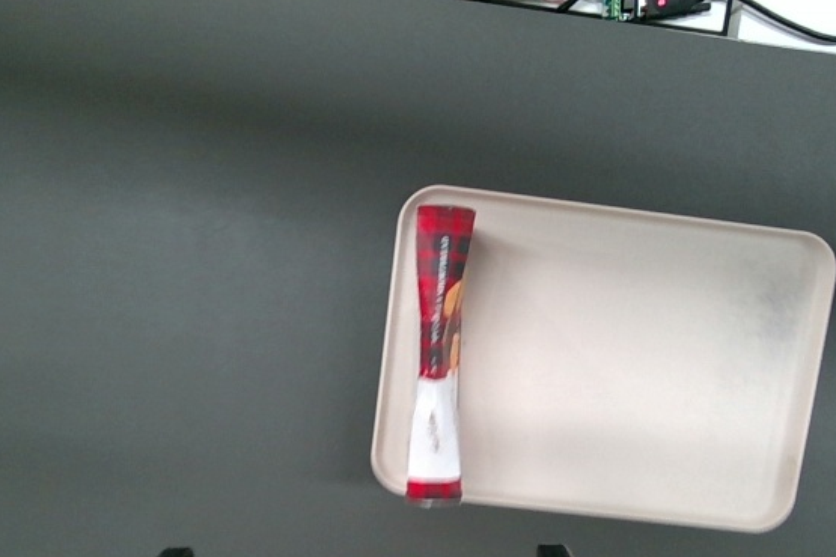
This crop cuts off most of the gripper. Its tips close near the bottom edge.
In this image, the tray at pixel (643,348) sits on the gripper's right.
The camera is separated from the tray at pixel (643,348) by 50.8 cm.
